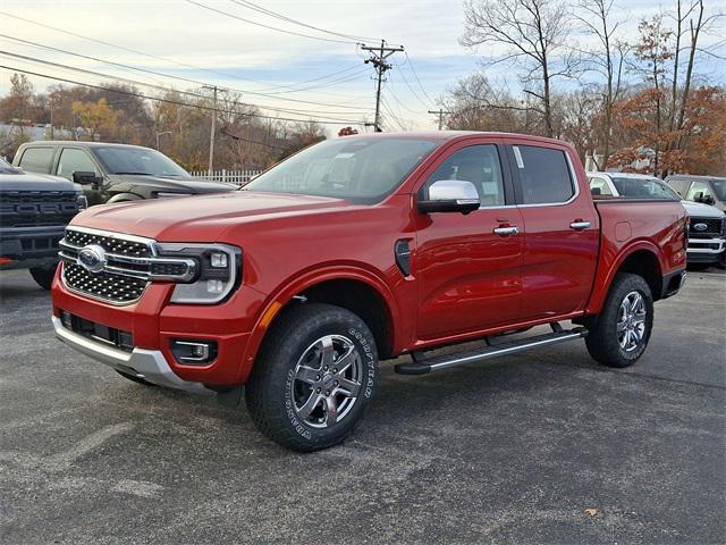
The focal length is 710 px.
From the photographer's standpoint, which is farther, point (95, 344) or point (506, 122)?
point (506, 122)

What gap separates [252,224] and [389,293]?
3.22ft

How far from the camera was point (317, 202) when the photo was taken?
4.39 m

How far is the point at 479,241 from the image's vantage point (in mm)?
4777

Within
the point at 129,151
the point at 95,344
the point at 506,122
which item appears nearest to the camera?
the point at 95,344

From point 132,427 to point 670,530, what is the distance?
299 cm

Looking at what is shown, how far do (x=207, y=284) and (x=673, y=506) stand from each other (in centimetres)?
258

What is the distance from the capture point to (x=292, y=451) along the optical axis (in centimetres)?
399

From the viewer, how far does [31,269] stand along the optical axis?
8.70 m

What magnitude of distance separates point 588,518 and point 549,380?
244 cm

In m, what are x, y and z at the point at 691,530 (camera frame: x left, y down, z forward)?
(-1.52, 1.19, 3.29)

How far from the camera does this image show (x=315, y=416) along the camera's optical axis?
4109 millimetres

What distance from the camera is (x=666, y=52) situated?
907 inches

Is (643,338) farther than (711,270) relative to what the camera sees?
No

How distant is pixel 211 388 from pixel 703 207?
13027mm

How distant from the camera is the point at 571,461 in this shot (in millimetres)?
4043

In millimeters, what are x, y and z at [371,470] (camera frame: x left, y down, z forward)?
(-45, 1058, 3811)

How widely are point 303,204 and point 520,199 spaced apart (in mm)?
1765

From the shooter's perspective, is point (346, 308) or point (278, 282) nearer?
point (278, 282)

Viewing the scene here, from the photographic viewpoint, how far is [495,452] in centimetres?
414

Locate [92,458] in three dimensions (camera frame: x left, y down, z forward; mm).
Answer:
(1448, 993, 3814)

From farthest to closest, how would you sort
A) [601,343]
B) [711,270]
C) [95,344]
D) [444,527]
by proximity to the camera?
1. [711,270]
2. [601,343]
3. [95,344]
4. [444,527]

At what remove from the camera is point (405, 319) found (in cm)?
440
